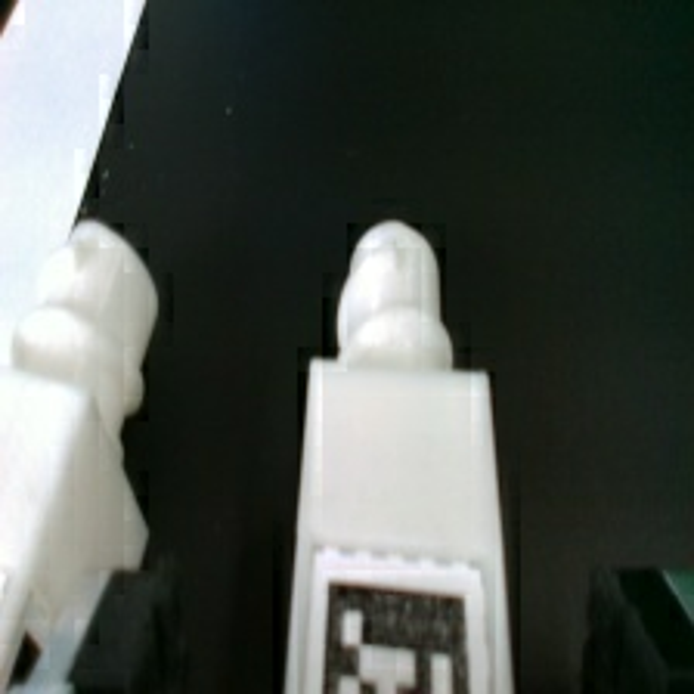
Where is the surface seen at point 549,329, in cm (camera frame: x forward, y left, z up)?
(12.4, -5.0, 0.2)

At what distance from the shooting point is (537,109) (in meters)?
0.155

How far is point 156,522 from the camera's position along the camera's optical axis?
106mm

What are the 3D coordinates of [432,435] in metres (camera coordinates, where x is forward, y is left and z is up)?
(0.081, -0.013, -0.009)

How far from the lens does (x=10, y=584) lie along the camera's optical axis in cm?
7.0

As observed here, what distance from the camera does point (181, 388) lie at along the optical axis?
0.386ft

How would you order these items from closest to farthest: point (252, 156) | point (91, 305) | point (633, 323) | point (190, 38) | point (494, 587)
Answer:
point (494, 587) < point (91, 305) < point (633, 323) < point (252, 156) < point (190, 38)

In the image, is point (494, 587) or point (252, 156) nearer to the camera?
point (494, 587)

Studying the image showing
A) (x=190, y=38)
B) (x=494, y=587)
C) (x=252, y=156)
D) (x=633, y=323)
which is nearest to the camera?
(x=494, y=587)

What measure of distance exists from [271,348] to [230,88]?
0.205 feet

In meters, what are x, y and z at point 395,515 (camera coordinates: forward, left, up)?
(0.075, -0.007, -0.015)

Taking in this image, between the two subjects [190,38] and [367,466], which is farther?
[190,38]

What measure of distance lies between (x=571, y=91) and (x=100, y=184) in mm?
146

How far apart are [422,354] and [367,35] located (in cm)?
9.7

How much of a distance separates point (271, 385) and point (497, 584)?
0.063 m

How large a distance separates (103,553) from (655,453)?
116 mm

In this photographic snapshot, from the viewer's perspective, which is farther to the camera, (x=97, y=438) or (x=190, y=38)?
(x=190, y=38)

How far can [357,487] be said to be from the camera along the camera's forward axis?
7.7 centimetres

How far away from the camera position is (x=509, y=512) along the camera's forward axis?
0.350 feet

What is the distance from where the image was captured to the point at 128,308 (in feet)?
0.326

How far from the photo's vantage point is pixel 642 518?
0.348 ft

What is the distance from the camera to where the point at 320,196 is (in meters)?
0.141
